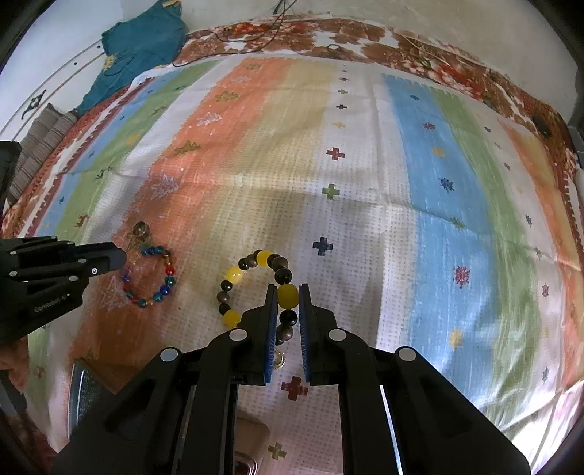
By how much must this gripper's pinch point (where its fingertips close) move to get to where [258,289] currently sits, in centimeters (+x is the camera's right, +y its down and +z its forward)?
(-2.7, 0.3, 4.4)

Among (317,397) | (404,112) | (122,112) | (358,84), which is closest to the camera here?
(317,397)

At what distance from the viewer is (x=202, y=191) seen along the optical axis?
0.22 metres

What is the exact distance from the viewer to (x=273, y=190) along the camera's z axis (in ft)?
0.70

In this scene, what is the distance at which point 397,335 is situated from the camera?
14.9 centimetres

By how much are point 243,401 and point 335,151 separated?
0.845ft

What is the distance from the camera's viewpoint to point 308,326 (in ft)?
0.28

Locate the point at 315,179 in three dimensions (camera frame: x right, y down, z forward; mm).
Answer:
(24, -59, 216)

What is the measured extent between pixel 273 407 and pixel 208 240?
0.15 meters

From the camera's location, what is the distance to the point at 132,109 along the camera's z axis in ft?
1.14

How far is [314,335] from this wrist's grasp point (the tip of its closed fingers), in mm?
50

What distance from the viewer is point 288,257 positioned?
0.601 ft

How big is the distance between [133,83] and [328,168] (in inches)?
28.15

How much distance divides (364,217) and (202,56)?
66.4 centimetres

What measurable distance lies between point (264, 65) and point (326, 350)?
508 mm

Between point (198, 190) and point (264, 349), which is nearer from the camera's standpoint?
point (264, 349)

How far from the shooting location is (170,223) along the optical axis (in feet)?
0.68

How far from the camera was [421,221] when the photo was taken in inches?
7.49

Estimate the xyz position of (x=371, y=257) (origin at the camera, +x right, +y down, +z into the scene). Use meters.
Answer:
(0.066, 0.015, 0.178)

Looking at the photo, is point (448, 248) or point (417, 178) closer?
point (448, 248)

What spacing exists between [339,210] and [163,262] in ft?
0.57

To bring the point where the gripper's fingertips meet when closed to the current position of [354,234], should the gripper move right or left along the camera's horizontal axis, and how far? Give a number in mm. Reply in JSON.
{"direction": "right", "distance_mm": 53}

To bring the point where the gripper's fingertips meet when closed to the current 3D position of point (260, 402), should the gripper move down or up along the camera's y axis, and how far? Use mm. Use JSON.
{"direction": "down", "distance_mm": 86}

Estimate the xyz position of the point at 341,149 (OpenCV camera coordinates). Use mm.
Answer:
(56, -102, 237)

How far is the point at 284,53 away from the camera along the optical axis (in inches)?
16.27

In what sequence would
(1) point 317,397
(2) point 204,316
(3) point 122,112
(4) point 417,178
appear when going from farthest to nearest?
(3) point 122,112 → (4) point 417,178 → (2) point 204,316 → (1) point 317,397

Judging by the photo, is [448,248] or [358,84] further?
[358,84]
